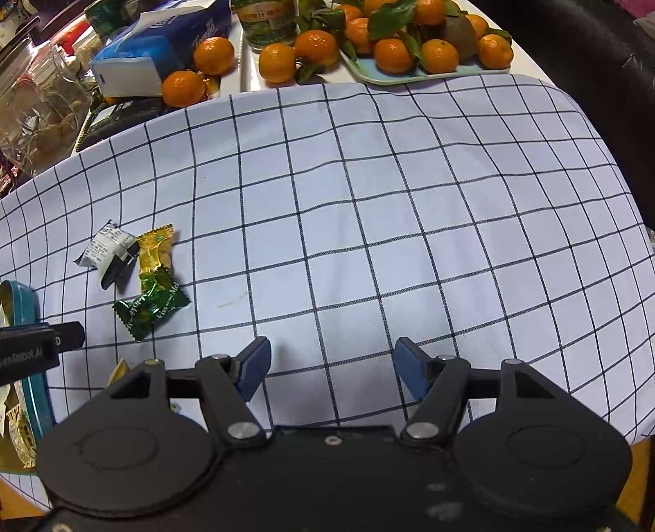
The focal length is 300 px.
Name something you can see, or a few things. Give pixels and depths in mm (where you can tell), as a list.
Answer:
- white snack packet [107,250]: 190 mm
- gold candy [154,249]: 194 mm
- green candy [152,307]: 182 mm
- teal tin [24,303]

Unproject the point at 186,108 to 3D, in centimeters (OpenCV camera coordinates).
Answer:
(-13.0, -14.0, 21.6)

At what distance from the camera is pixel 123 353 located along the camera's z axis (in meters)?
0.189

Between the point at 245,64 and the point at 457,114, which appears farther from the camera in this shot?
the point at 245,64

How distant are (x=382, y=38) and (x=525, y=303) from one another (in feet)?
0.866

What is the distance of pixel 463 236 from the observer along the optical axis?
0.660ft

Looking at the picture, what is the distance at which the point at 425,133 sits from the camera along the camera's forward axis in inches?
9.02

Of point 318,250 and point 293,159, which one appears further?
point 293,159

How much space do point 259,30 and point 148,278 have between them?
0.277 m

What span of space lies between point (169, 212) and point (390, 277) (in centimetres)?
18.2

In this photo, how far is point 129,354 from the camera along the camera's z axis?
0.618ft

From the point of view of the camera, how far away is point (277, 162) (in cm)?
23.0

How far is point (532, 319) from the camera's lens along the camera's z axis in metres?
0.179

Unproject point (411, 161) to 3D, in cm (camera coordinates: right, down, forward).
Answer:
(5.9, -8.4, 22.2)

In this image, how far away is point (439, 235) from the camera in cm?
20.2

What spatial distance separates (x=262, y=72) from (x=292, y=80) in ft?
0.108

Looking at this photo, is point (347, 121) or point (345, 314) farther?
point (347, 121)

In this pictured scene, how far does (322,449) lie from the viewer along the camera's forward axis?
0.052 meters
